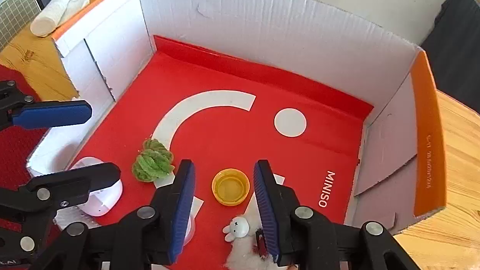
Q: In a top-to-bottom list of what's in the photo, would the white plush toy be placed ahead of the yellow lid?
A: no
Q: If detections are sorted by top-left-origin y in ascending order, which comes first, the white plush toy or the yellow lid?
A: the yellow lid
